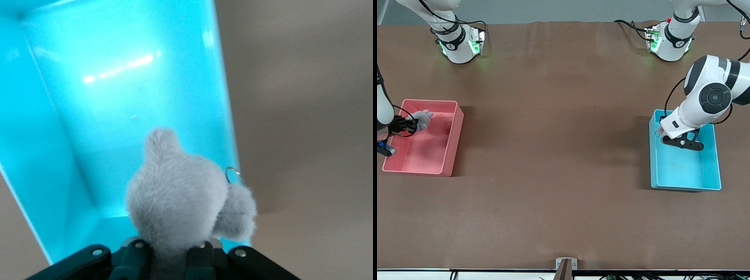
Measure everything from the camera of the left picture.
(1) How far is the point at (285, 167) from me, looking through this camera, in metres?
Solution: Approximately 0.32 m
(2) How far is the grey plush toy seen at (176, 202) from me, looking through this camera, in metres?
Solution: Approximately 0.12 m
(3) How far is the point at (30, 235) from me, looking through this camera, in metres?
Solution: Approximately 0.41 m
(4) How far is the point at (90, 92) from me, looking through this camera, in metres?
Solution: Approximately 0.31 m
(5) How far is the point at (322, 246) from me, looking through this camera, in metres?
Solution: Approximately 0.35 m
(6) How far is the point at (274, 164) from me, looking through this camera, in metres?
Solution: Approximately 0.32 m
